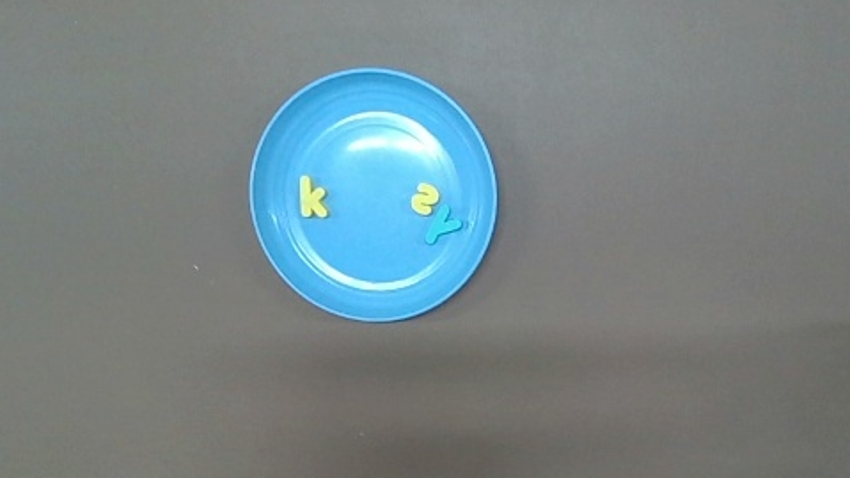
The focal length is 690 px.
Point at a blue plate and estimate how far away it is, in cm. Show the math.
Location: (373, 166)
Edges: (373, 70), (373, 320)
Size in pixels = 320 − 70 = 250 px
Physical size ≈ 19.8 cm
Distance = focal length × physical size / size in pixels = 690 × 19.8 / 250 = 54.6 cm
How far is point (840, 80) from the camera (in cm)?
54.1
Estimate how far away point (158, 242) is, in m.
0.583
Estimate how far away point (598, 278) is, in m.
0.581
